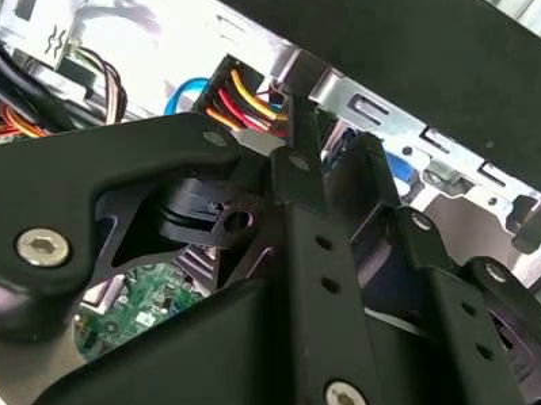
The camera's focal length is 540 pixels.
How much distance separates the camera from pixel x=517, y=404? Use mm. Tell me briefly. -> About 78 mm from the camera.
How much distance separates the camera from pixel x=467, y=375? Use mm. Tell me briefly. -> About 79 mm from the camera.
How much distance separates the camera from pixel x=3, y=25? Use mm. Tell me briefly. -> About 262 mm from the camera.
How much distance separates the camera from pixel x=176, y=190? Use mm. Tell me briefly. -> About 107 mm from the camera.
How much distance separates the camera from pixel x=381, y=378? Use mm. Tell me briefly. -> About 81 mm from the camera.
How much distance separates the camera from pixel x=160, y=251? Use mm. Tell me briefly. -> About 115 mm from the camera.
